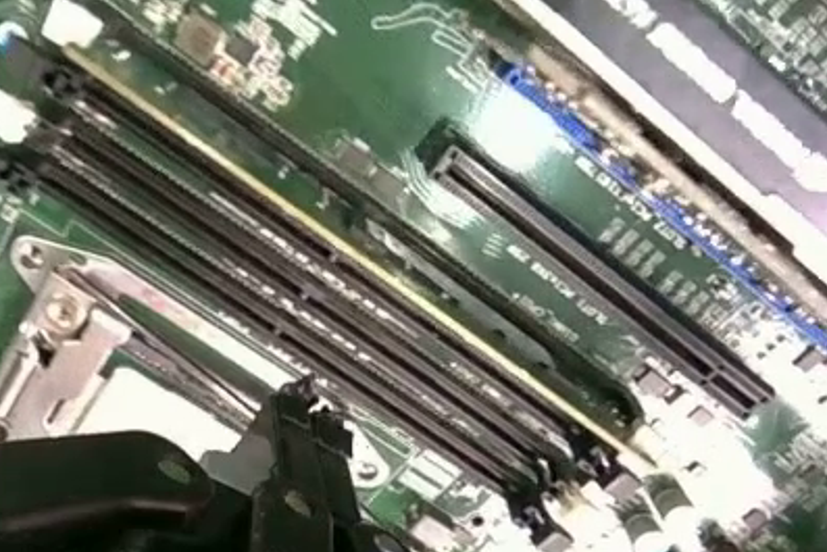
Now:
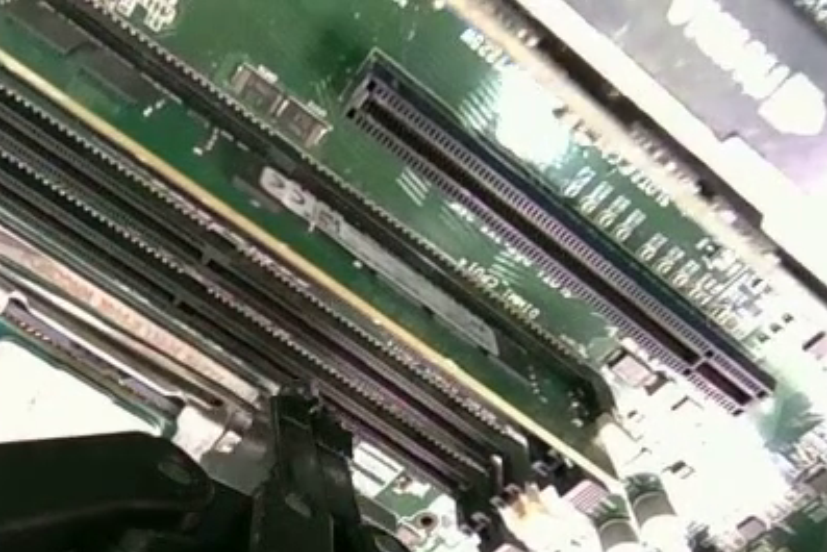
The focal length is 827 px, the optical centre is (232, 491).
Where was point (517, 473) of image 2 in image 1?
[563, 472]
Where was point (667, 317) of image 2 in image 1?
[686, 337]
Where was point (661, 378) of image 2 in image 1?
[678, 390]
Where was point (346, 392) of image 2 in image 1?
[416, 406]
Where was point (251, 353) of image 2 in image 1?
[336, 374]
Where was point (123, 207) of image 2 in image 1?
[236, 252]
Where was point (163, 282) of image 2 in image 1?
[266, 314]
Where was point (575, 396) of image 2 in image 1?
[614, 404]
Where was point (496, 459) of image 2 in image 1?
[542, 461]
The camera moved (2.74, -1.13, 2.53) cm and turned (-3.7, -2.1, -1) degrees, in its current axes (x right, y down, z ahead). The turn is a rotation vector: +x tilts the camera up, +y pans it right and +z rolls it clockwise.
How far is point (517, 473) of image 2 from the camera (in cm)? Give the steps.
Same point in image 1: (563, 472)
Lens distortion: small
Corrected for the turn = (563, 472) rotated by (3.7, 2.1, 1) degrees = (601, 424)
Shift in x = 601 − 517 = 84 px
Pixels from centre = 601 − 232 = 369 px
Depth = (focal length × move right − pixels from centre × move ahead) / shift = (827 × 2.74 − 369 × 2.53) / 84 = (2265.98 − 933.57) / 84 = 1332.41 / 84 = 15.9 cm
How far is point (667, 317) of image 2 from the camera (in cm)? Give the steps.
Same point in image 1: (686, 337)
Lens distortion: small
Corrected for the turn = (686, 337) rotated by (3.7, 2.1, 1) degrees = (736, 286)
Shift in x = 736 − 667 = 69 px
Pixels from centre = 736 − 232 = 504 px
Depth = (focal length × move right − pixels from centre × move ahead) / shift = (827 × 2.74 − 504 × 2.53) / 69 = (2265.98 − 1275.12) / 69 = 990.86 / 69 = 14.4 cm
